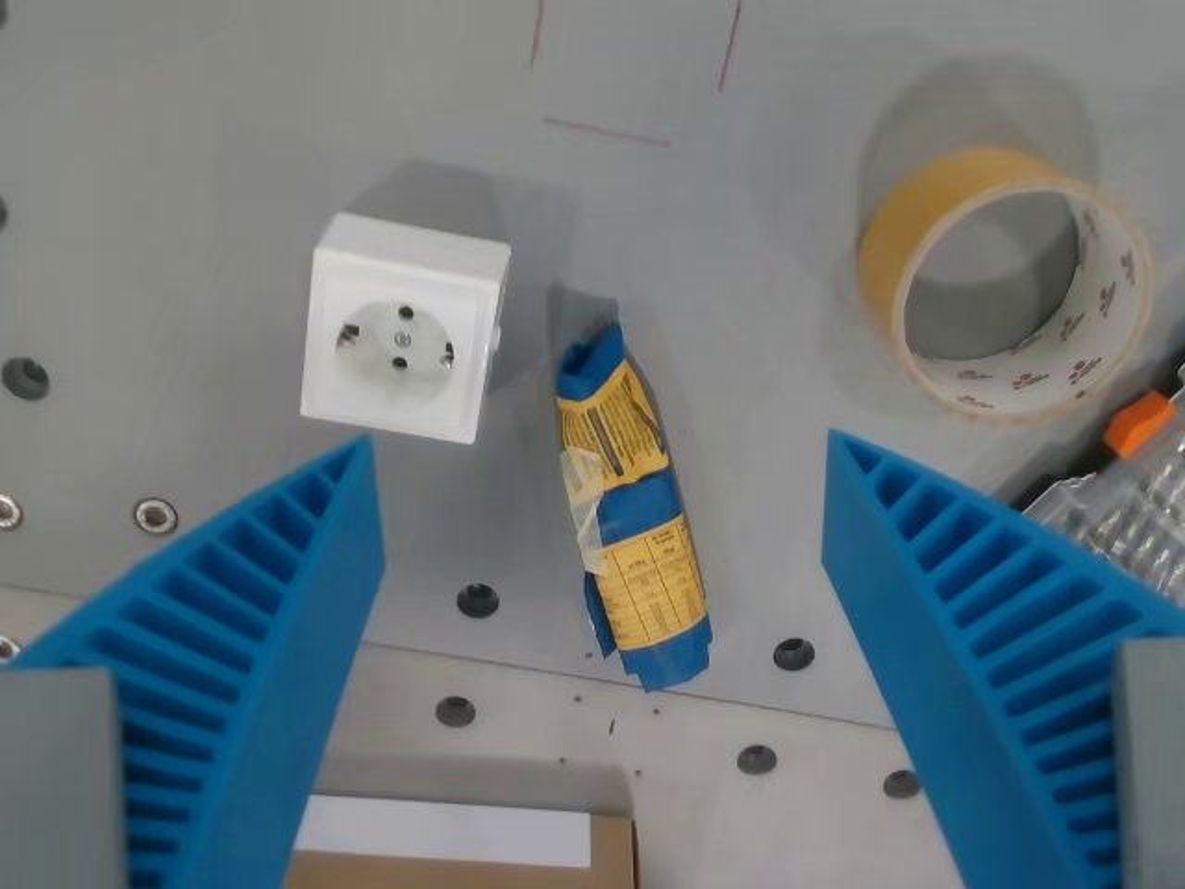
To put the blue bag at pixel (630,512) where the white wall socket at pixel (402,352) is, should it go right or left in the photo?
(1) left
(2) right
(1) left
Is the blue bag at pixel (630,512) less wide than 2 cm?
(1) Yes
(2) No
(2) No
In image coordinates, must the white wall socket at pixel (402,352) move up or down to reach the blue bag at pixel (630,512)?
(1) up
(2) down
(2) down
